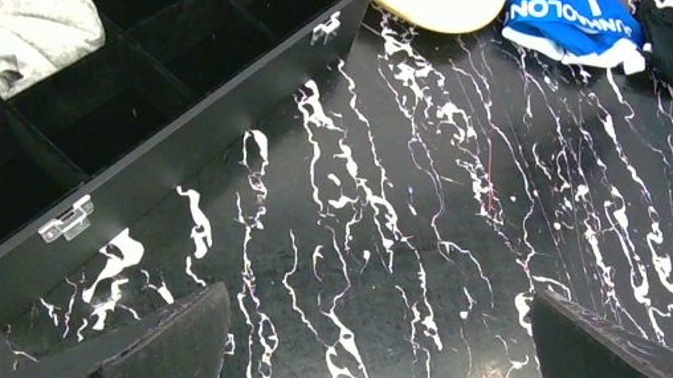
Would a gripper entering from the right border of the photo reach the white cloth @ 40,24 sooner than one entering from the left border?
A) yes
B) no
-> B
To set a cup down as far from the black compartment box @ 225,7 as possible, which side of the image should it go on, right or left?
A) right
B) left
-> A
